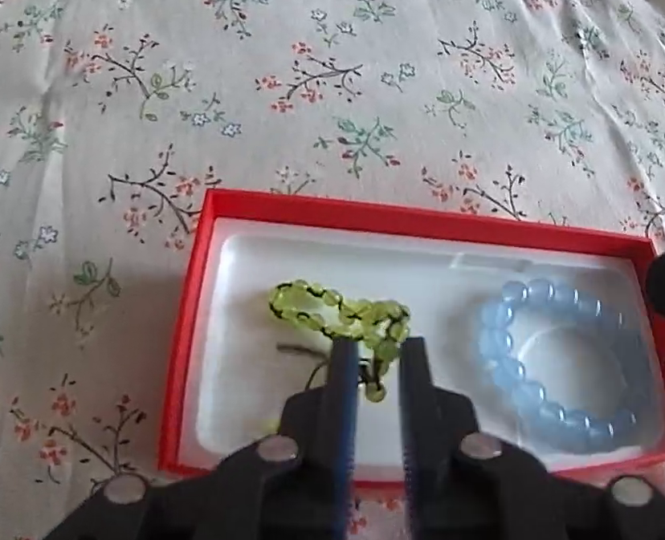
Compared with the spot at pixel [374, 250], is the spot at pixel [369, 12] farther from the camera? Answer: Yes
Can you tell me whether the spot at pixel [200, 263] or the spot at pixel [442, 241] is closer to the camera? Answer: The spot at pixel [200, 263]
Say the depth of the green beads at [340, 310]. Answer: 0.157 meters
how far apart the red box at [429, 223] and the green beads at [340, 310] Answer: 0.045 meters
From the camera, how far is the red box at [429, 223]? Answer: 0.172 meters
